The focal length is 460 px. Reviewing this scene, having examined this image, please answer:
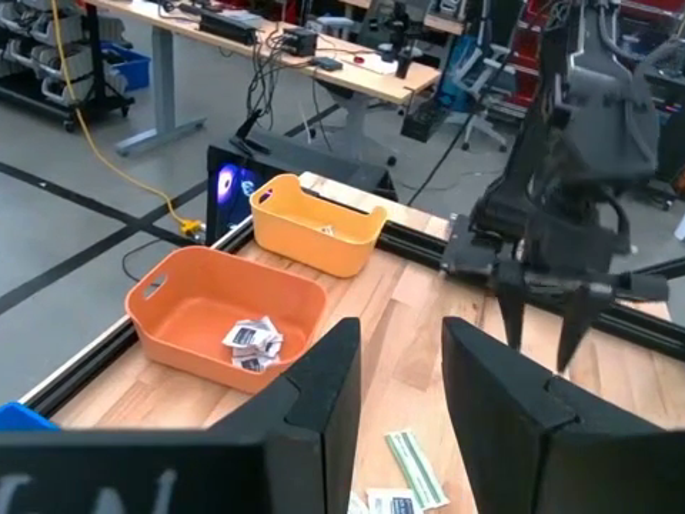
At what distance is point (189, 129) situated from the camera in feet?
9.806

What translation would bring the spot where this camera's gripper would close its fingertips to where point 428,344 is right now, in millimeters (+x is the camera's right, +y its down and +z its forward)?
(106, 102, 528)

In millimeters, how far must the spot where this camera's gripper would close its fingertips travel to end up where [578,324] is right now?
347

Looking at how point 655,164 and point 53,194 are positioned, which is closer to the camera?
point 655,164

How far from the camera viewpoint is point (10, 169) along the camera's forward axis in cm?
230.6

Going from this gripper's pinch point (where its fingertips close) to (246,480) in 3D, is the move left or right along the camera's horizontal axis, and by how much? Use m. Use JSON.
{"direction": "left", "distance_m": 0.022}

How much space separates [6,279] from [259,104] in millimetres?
1183

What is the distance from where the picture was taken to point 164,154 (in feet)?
8.925

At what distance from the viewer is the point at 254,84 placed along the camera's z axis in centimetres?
205.0

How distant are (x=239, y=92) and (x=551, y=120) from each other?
3.707m

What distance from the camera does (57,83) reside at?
261.7 cm

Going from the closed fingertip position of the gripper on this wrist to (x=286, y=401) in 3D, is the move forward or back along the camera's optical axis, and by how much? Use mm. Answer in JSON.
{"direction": "back", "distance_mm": 43}

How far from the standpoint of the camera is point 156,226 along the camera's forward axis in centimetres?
215.6

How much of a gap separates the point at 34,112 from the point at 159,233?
1447 millimetres

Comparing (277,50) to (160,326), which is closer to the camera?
(160,326)

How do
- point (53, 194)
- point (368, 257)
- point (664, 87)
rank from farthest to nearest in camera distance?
point (664, 87) → point (53, 194) → point (368, 257)

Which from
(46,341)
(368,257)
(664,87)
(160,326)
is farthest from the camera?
(664,87)

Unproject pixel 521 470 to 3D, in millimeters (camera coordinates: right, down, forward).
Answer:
(26, 31, 64)

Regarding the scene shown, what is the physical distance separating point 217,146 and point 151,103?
2.155 m

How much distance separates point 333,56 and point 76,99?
1.516 metres

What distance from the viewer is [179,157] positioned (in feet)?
8.938

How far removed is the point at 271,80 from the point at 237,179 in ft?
2.547

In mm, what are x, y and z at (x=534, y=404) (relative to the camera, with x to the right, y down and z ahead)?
(27, 21, 64)

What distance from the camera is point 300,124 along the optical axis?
323.4 centimetres

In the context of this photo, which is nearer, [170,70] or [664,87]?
[170,70]

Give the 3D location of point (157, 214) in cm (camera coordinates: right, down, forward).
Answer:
(-87.3, -19.9, 222.4)

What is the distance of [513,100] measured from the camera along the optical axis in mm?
3750
